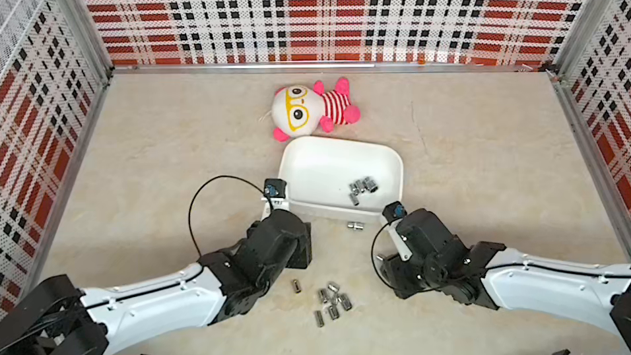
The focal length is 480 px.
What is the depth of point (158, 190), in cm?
100.5
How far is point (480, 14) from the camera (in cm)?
117.9
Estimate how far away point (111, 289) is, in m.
0.502
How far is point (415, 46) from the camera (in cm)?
127.2
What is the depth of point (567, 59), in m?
1.224
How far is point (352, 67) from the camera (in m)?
1.316
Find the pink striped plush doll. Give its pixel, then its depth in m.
(298, 110), 1.053 m
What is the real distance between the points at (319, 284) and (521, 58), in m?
0.798
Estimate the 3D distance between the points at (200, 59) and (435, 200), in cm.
69.5
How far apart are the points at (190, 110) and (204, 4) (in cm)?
25.7
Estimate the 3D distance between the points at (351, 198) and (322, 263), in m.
0.145
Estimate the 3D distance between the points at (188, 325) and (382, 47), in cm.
88.3
